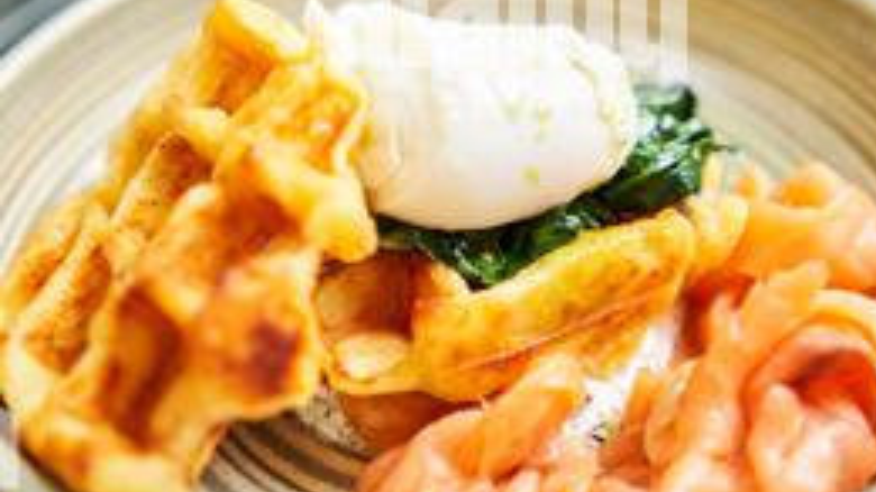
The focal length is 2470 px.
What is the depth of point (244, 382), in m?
0.442
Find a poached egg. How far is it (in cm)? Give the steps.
Location: (476, 112)
Opposite edges: (311, 35), (628, 149)
Size in pixels = sqrt((628 - 311)^2 + (149 - 35)^2) = 337 px
Actual size: about 6.9 cm
Depth = focal length * actual size / size in pixels = 2470 * 6.9 / 337 = 50.6 cm
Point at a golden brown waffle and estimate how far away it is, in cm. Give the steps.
Location: (503, 315)
Opposite edges: (325, 352), (689, 271)
Size in pixels = sqrt((689 - 325)^2 + (352 - 271)^2) = 373 px
Actual size: about 7.5 cm
Depth = focal length * actual size / size in pixels = 2470 * 7.5 / 373 = 49.7 cm
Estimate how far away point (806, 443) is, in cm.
45.9
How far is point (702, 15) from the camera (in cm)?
58.8
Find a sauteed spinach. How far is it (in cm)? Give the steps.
Location: (591, 210)
Opposite edges: (392, 247), (712, 133)
Size in pixels = sqrt((712 - 392)^2 + (247 - 133)^2) = 340 px
Actual size: about 7.2 cm
Depth = focal length * actual size / size in pixels = 2470 * 7.2 / 340 = 52.3 cm
